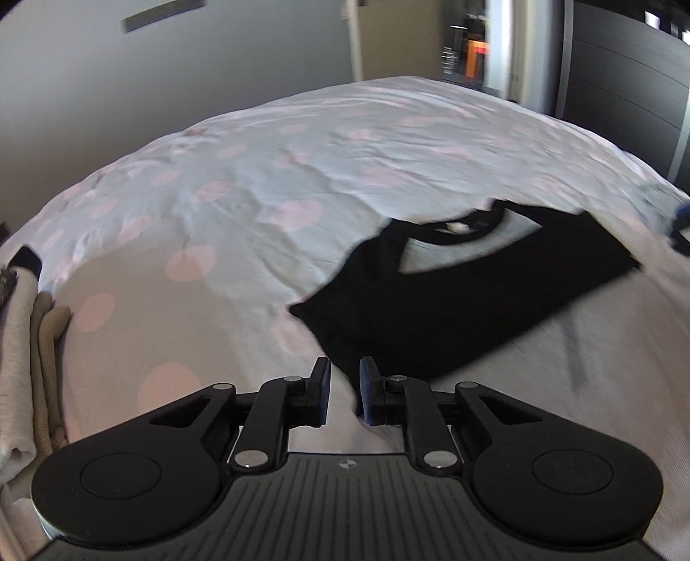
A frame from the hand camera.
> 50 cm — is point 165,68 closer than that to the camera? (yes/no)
no
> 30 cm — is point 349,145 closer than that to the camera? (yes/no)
no
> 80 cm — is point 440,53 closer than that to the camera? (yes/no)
no
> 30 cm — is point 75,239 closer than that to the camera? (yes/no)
no
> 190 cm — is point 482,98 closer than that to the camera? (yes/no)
yes
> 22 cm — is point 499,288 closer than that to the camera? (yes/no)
no
